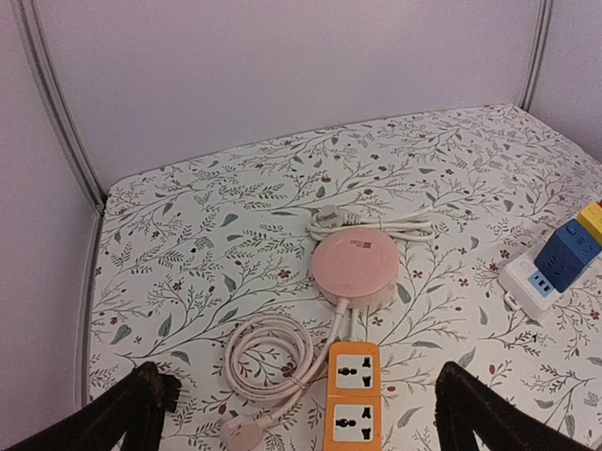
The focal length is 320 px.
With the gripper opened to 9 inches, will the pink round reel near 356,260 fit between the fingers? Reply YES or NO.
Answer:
YES.
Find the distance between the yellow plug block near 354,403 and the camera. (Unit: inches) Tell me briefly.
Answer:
Approximately 9.7 inches.
